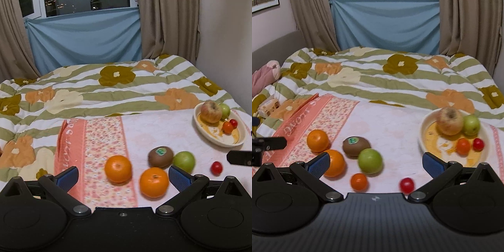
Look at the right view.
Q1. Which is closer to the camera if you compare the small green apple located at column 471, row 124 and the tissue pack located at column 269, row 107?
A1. The small green apple, I think.

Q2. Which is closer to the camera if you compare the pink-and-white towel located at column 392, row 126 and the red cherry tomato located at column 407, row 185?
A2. The red cherry tomato, I think.

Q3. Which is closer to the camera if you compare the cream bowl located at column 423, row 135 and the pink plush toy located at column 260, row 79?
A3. The cream bowl, I think.

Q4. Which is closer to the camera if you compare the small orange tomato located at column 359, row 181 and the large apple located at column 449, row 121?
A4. The small orange tomato, I think.

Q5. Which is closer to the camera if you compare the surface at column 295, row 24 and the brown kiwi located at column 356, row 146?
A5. The brown kiwi located at column 356, row 146, I think.

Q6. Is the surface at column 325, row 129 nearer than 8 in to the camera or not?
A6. No.

